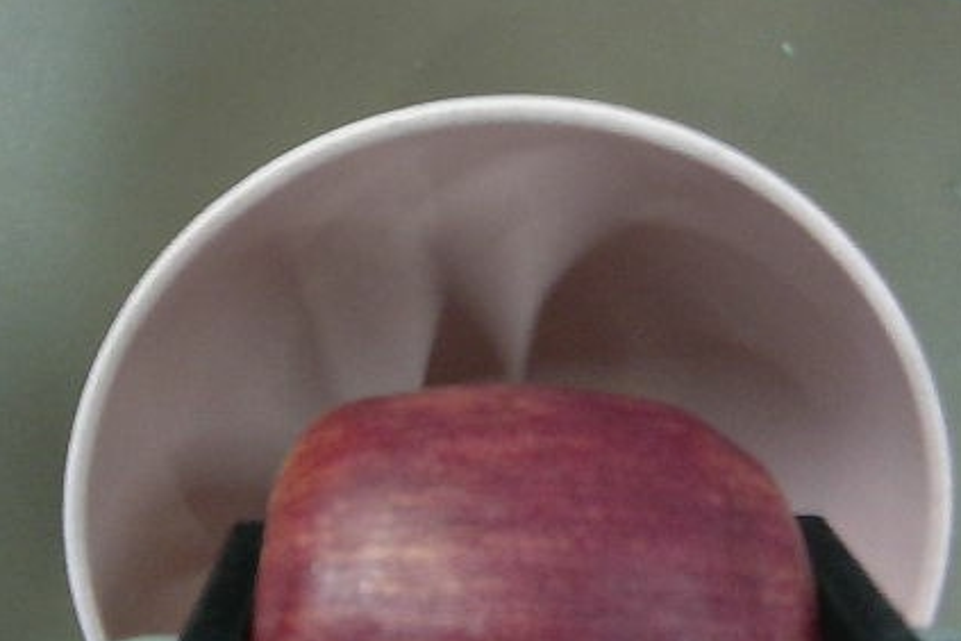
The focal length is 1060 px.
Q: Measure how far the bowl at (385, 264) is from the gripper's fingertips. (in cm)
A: The fingertips are 6.1 cm from the bowl.
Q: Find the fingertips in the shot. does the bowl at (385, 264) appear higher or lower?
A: In the shot, the bowl at (385, 264) appears higher than the fingertips.
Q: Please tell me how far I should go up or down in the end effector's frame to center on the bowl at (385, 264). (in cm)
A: Go 4.1 cm up.
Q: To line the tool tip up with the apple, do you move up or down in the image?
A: Should be up.
